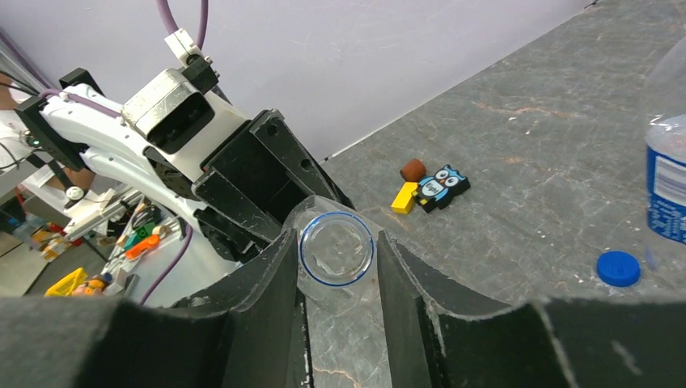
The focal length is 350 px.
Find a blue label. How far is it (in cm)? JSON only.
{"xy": [665, 171], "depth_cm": 21.6}
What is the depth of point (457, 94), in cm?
65.0
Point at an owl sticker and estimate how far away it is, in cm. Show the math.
Position in the image: (446, 185)
Endpoints: (420, 204), (459, 173)
Size in the image = sqrt((459 - 420)^2 + (204 - 173)^2) = 50 px
True size: about 6.9 cm
Distance from the camera = focal length * true size / size in the image = 350 * 6.9 / 50 = 48.3 cm
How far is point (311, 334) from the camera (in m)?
0.429
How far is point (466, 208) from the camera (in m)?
0.446
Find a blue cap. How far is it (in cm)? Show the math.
Position in the image: (618, 267)
Endpoints: (618, 250), (618, 286)
Size in the image = 286 - 250 = 36 px
True size: about 3.1 cm
Distance from the camera = focal length * true size / size in the image = 350 * 3.1 / 36 = 30.1 cm
